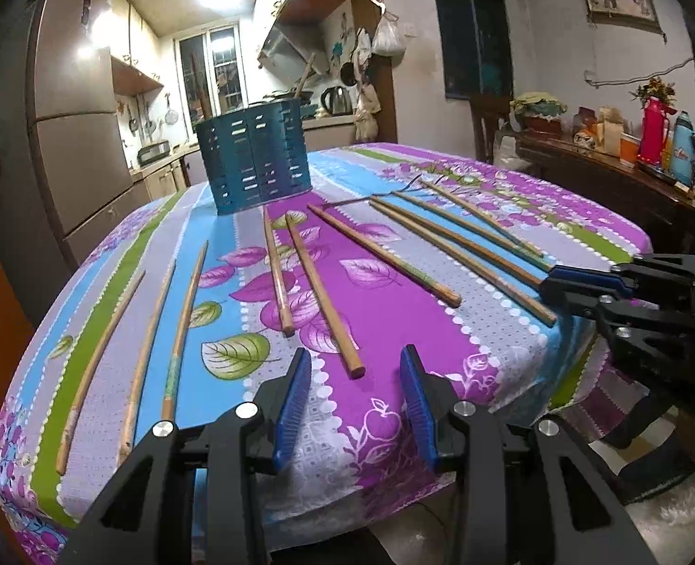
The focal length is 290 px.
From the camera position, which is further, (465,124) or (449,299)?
(465,124)

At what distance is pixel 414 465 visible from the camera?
0.116 m

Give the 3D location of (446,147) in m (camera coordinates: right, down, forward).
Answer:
(0.589, -0.812, 1.515)

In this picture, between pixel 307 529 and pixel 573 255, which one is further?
pixel 573 255

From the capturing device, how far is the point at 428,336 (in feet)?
0.469

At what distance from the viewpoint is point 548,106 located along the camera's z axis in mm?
1311

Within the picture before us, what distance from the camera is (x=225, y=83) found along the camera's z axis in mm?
2558

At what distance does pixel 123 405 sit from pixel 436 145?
1.741 metres

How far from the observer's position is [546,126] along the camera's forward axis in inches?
53.76

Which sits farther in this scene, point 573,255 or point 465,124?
point 465,124

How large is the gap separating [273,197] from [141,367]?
0.292 m

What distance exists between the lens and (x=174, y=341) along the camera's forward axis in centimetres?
16.2

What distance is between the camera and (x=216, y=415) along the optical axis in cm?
11.6

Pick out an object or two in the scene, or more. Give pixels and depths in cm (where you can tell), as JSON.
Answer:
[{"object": "slotted blue utensil holder", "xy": [257, 165], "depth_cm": 34.8}, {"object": "flowered tablecloth", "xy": [401, 315], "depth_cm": 15.9}, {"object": "dark sideboard", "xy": [612, 184]}]

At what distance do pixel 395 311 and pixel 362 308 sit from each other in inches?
0.80

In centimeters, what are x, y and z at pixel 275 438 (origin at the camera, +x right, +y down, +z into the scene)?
(-2.0, 4.4, 7.0)

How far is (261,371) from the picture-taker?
13.7cm
